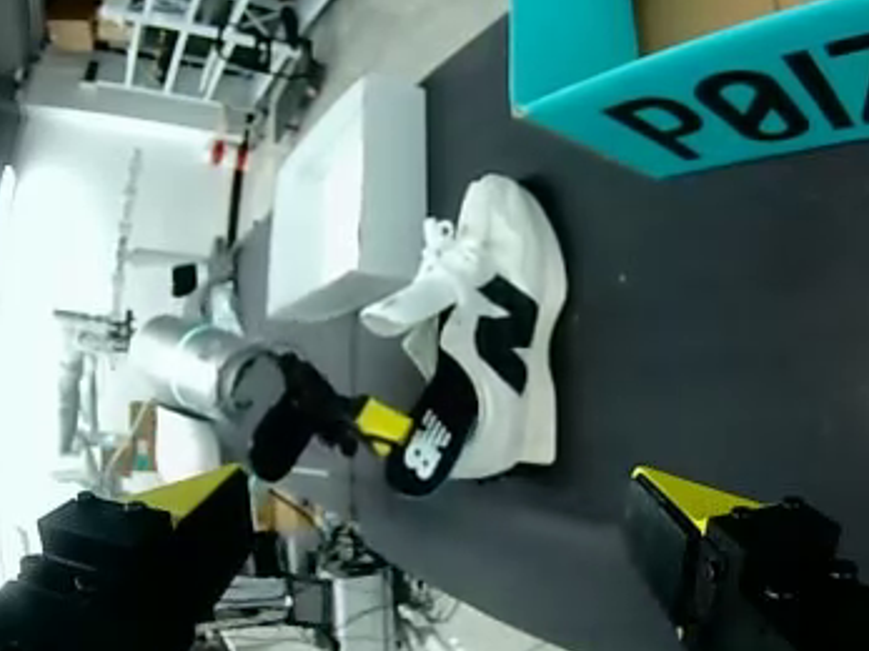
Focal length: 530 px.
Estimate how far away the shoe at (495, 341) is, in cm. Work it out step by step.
Physical size ≈ 24.0 cm
Opposite edges: (429, 224), (555, 446)
Apparent size = √((555 - 429)² + (446 - 224)²) = 255 px
Distance = focal length × physical size / apparent size = 530 × 24.0 / 255 = 49.9 cm
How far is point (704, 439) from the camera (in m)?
0.35
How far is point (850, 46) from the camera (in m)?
0.17
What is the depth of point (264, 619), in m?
1.98
